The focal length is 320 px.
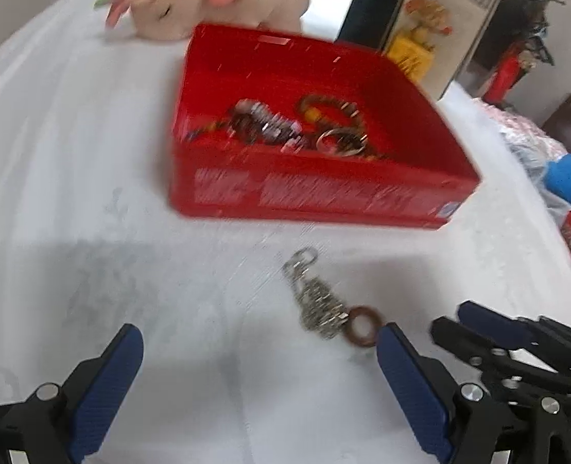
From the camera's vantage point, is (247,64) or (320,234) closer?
(320,234)

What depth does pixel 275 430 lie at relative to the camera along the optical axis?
151 mm

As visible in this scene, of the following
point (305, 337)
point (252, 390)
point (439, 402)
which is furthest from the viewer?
point (305, 337)

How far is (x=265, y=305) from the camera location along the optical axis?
0.195m

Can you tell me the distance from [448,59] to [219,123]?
0.414 metres

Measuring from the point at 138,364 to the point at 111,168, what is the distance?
0.593 ft

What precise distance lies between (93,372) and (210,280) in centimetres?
12.1

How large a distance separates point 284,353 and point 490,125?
61.4cm

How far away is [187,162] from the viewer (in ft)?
0.578

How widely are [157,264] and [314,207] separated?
115 mm

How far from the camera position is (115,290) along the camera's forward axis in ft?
0.565

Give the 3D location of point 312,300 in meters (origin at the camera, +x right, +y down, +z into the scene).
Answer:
(0.018, 0.045, 0.204)

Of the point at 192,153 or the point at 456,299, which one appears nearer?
the point at 192,153

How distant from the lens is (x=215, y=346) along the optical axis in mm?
171

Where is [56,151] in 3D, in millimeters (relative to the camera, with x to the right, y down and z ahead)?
(-200, -74, 220)

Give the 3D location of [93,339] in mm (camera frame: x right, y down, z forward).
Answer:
(-111, 62, 152)

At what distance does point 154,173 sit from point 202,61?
0.183 meters

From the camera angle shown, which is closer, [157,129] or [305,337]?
[305,337]

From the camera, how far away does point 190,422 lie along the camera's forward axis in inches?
5.61

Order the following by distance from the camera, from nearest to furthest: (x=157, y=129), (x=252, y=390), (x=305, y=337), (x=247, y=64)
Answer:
1. (x=252, y=390)
2. (x=305, y=337)
3. (x=157, y=129)
4. (x=247, y=64)

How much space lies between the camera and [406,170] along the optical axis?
0.206 m

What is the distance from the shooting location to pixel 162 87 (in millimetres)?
302

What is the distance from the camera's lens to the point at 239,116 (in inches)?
11.31
